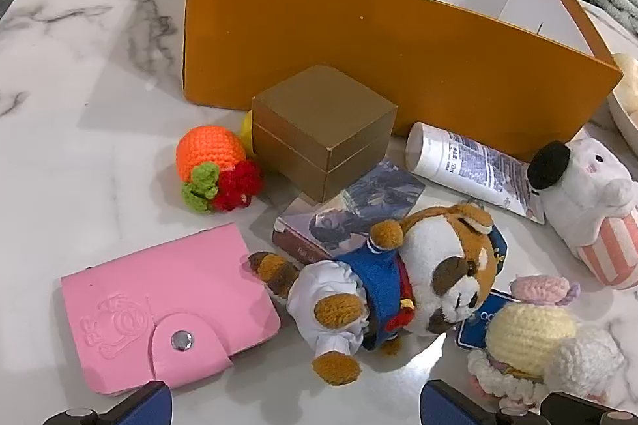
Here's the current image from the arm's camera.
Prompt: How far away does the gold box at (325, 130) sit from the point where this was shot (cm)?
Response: Approx. 24.8 centimetres

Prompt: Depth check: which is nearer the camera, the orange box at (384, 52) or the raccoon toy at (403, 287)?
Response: The raccoon toy

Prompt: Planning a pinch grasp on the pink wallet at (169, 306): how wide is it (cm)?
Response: Approx. 10.2 centimetres

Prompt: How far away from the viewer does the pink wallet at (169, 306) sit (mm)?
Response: Approx. 236 millimetres

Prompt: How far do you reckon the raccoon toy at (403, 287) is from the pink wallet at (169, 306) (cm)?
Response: Approx. 11.5 centimetres

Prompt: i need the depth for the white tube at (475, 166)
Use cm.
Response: Approx. 32.8 centimetres

